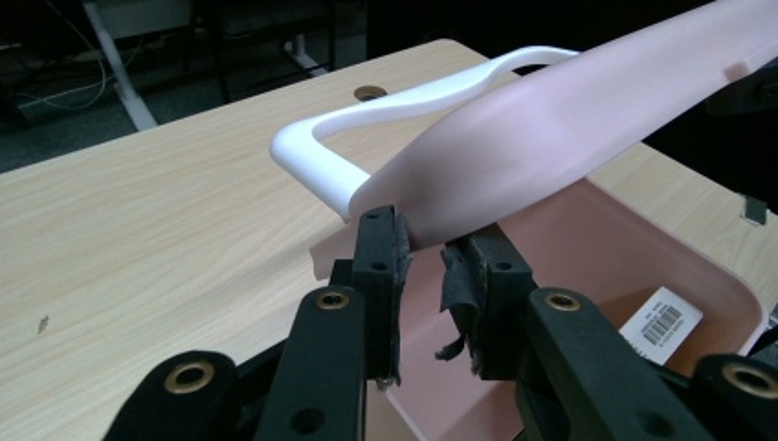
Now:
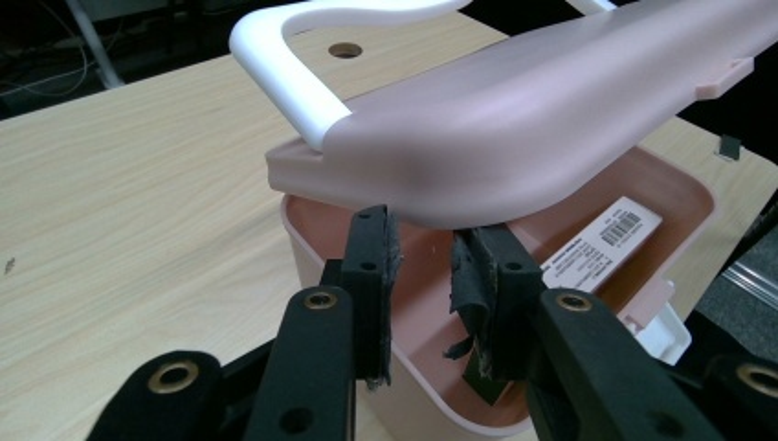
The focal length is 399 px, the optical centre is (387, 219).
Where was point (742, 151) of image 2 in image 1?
[768, 215]
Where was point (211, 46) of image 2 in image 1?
[228, 63]
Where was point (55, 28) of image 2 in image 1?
[77, 43]
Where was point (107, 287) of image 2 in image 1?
[139, 350]
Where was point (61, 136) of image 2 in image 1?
[93, 182]
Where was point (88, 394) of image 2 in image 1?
out of view
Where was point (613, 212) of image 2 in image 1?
[653, 305]
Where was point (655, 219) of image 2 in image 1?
[697, 315]
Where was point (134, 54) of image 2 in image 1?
[152, 69]
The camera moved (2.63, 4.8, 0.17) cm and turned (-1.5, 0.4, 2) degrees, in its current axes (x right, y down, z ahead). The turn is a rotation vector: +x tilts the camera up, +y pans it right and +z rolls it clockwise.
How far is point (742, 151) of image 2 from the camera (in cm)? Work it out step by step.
Match in image 1: (768, 215)
Lens distortion: small
Without the rotation = (768, 215) rotated by (1.5, -0.4, -2) degrees = (763, 191)
Shift in y = 191 − 151 = 40 px
Pixels from centre = 191 − 219 = -28 px
Depth = (focal length × move down − pixels from centre × move ahead) ÷ shift = (399 × 4.8 − (-28) × 0.17) ÷ 40 = (1915.2 − (-4.76)) ÷ 40 = 1919.96 ÷ 40 = 48.0 cm
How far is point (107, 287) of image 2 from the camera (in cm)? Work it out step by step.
Match in image 1: (139, 350)
Lens distortion: small
Without the rotation = (139, 350) rotated by (1.5, -0.4, -2) degrees = (142, 348)
Shift in y = 348 − 287 = 61 px
Pixels from centre = 348 − 219 = 129 px
Depth = (focal length × move down − pixels from centre × move ahead) ÷ shift = (399 × 4.8 − 129 × 0.17) ÷ 61 = (1915.2 − 21.93) ÷ 61 = 1893.27 ÷ 61 = 31.0 cm
